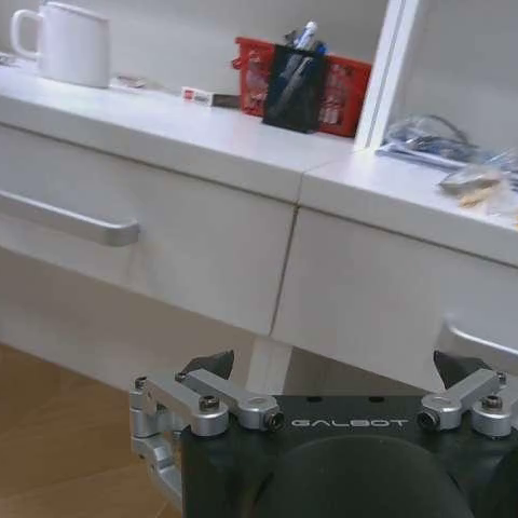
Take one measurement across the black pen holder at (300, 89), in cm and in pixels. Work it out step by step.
True span ≈ 8.2 cm
Edge pixels: (269, 84), (322, 94)
Apparent span = √((322 − 269)² + (94 − 84)²) = 54 px
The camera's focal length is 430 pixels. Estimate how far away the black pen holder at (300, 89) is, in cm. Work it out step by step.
Distance = focal length × true span ÷ apparent span = 430 × 8.2 ÷ 54 = 65.3 cm
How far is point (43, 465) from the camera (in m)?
0.874
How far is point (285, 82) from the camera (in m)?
0.634
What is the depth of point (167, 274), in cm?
37.9
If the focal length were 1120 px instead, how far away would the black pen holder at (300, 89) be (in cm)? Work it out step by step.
Distance = focal length × true span ÷ apparent span = 1120 × 8.2 ÷ 54 = 170.1 cm
